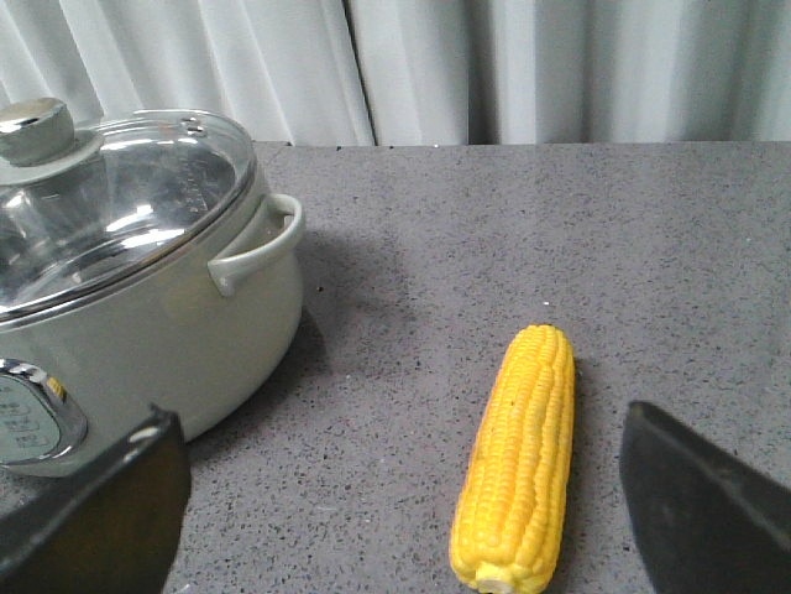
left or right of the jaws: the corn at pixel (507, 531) Right, I think.
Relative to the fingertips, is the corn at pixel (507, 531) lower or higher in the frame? In the frame, the corn at pixel (507, 531) appears lower than the fingertips.
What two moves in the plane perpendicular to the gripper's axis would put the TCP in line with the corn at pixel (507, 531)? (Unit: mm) It's 46 millimetres to the right and 119 millimetres down in the gripper's frame.
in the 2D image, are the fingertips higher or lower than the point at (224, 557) The fingertips are higher in the 2D image.
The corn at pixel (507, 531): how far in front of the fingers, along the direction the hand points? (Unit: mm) 107 millimetres forward.
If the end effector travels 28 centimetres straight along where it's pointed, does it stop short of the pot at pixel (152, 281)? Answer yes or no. no
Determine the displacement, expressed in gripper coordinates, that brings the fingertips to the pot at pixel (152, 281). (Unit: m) In the end effector's own frame, reaching the pot at pixel (152, 281) takes a move of 0.124 metres to the left, 0.037 metres down and 0.193 metres forward.
